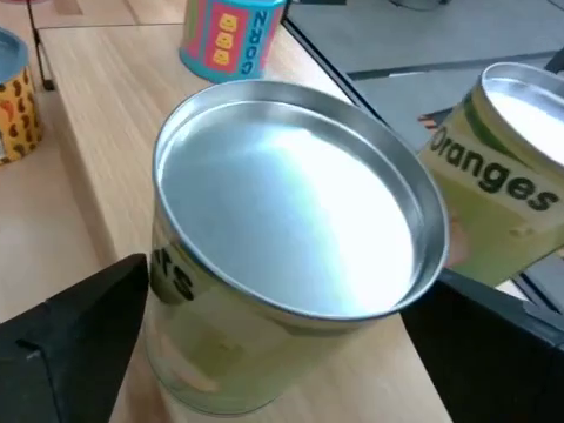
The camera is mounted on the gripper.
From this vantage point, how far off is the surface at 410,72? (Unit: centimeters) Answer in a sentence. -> The estimated depth of the surface at 410,72 from the camera is 233 cm.
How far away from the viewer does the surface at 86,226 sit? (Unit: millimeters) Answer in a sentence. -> Looking through the camera, the surface at 86,226 is about 212 mm away.
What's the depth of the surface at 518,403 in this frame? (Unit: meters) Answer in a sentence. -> The camera is separated from the surface at 518,403 by 0.07 m.
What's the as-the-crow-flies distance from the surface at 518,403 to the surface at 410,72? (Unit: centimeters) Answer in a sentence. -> The real-world distance between the surface at 518,403 and the surface at 410,72 is approximately 252 cm.
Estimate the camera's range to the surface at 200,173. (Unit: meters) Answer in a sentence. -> In this image, the depth of the surface at 200,173 is roughly 0.09 m.
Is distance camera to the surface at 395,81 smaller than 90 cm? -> No.
